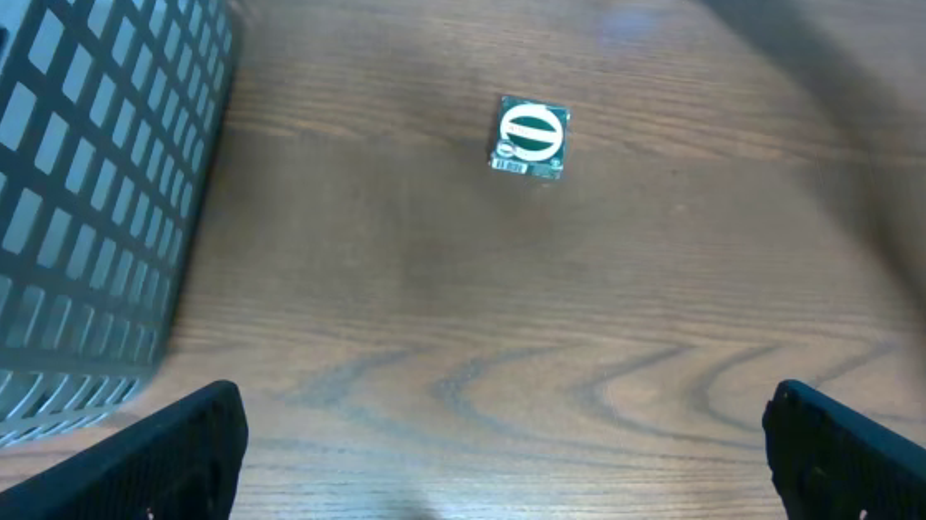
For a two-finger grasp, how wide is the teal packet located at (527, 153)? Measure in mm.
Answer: 61 mm
